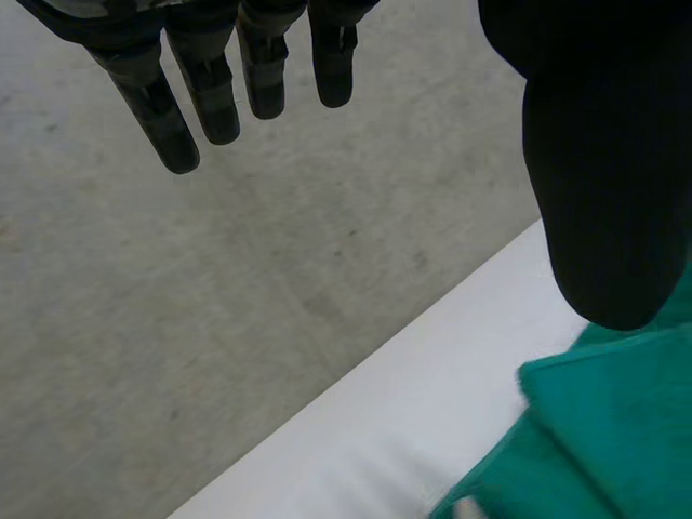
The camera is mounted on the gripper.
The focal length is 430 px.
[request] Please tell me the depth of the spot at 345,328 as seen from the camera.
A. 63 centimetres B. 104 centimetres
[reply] A
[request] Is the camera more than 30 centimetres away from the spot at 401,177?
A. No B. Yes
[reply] B
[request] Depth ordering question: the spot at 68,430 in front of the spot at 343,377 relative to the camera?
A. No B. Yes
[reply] B
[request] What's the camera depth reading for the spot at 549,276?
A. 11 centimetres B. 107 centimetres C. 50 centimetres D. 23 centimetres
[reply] C
